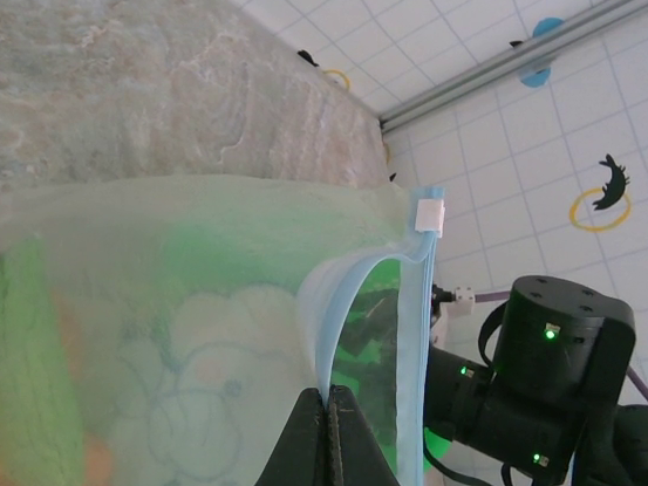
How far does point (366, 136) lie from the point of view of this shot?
80.1 centimetres.
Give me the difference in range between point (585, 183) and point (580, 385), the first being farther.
44.6 centimetres.
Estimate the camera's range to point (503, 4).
69.1 centimetres.
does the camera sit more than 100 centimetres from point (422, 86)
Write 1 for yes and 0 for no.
0
